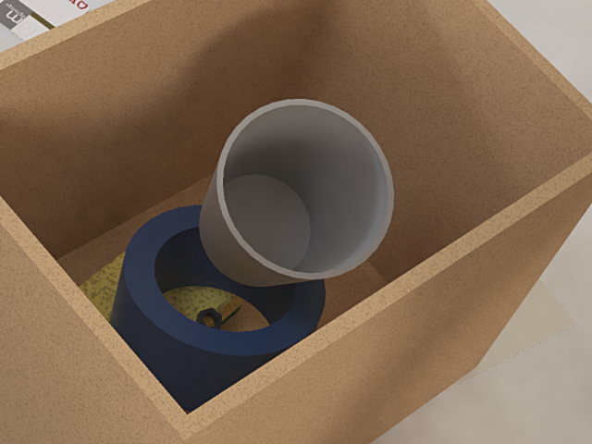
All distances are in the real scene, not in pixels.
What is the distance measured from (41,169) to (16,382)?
5.51 inches

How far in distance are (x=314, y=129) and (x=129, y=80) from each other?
9.7 centimetres

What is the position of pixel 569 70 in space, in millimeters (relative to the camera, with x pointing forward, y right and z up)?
(1216, 190, 105)

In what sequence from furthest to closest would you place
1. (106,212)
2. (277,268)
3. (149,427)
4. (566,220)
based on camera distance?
(106,212), (566,220), (277,268), (149,427)

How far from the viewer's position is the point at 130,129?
937mm

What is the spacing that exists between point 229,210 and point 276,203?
2.6cm

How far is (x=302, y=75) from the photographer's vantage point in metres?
1.032

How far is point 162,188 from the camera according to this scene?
3.385 feet

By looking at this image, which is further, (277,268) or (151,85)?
(151,85)

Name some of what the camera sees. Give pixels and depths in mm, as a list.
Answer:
- cup (296, 196): 938 mm

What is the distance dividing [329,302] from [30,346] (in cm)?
30.0

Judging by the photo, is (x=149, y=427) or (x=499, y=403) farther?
(x=499, y=403)

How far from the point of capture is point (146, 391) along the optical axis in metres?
0.715

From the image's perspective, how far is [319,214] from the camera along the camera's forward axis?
36.52 inches

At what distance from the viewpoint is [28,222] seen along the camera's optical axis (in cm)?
93.6

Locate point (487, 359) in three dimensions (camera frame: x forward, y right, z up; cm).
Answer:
(105.1, 11.5, -8.2)

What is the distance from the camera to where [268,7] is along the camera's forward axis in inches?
37.09

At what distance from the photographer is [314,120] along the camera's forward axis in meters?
0.876
